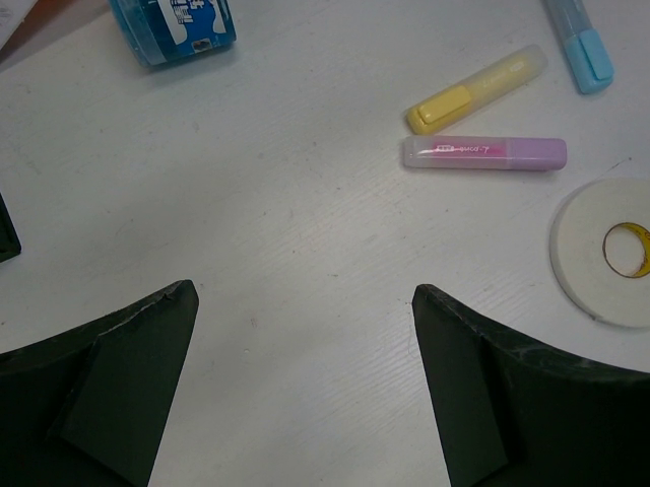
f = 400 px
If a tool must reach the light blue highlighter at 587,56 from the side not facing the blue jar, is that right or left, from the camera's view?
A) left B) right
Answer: B) right
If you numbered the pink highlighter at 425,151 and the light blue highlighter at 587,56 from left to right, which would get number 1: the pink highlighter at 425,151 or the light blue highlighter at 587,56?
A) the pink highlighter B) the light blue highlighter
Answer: A) the pink highlighter
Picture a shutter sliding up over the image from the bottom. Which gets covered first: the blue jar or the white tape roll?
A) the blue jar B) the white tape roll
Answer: B) the white tape roll
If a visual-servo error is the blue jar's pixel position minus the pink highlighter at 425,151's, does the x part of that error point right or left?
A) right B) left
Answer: B) left
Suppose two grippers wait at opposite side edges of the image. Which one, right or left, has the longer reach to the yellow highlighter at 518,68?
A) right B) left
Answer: B) left
